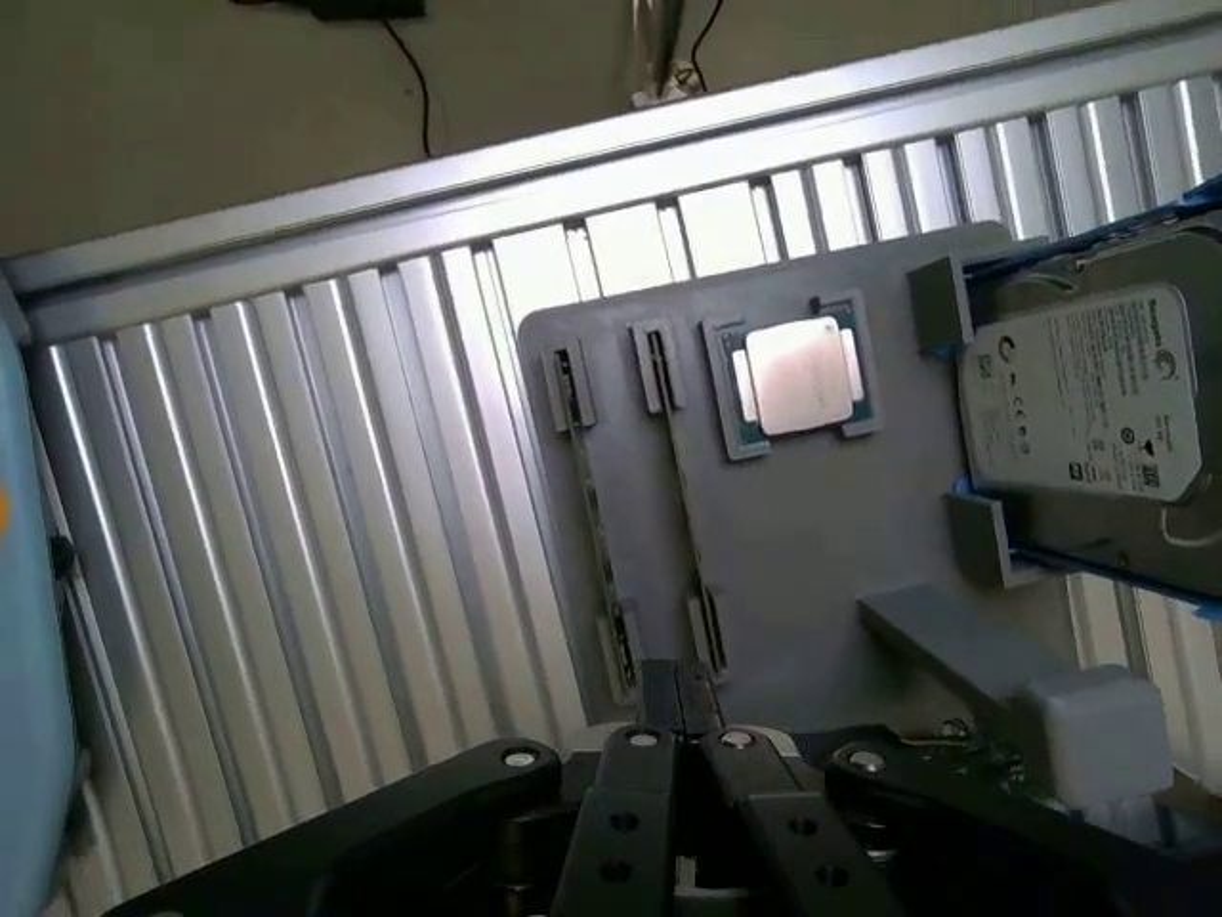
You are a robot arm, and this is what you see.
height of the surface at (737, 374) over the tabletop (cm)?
2.1
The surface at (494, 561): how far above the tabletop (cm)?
0.0
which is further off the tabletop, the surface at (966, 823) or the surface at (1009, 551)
surface at (966, 823)
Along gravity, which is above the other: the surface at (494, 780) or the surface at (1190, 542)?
surface at (494, 780)
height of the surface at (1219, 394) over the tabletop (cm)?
13.8
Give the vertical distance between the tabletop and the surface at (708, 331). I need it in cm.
2.0
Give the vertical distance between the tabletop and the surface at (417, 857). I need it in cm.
23.2
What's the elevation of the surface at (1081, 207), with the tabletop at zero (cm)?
0.0
